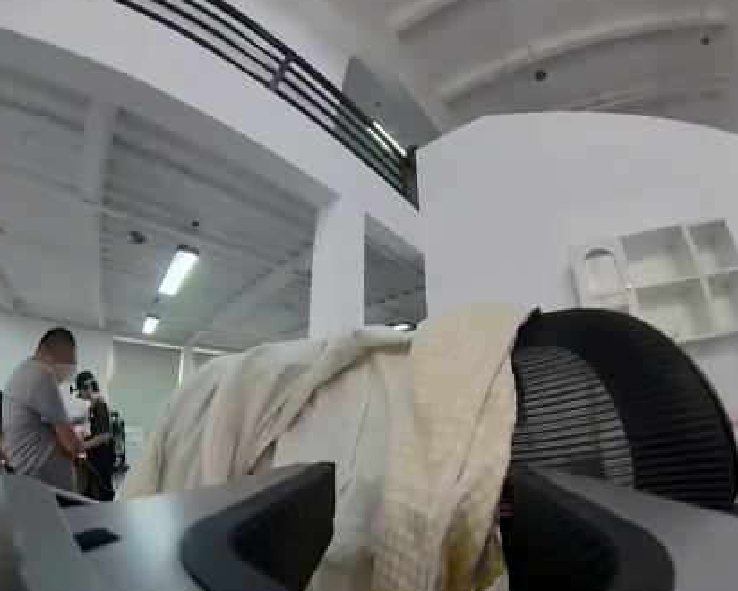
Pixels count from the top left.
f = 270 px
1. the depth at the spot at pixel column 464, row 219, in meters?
It's about 2.19m away.
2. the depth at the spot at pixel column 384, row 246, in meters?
It's about 2.24m away.
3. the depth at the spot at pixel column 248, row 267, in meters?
It's about 3.07m away.
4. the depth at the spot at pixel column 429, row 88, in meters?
It's about 4.02m away.
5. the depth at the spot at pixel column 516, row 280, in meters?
It's about 1.74m away.
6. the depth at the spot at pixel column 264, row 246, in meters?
It's about 2.68m away.
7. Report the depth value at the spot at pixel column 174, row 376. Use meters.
That's 5.07m.
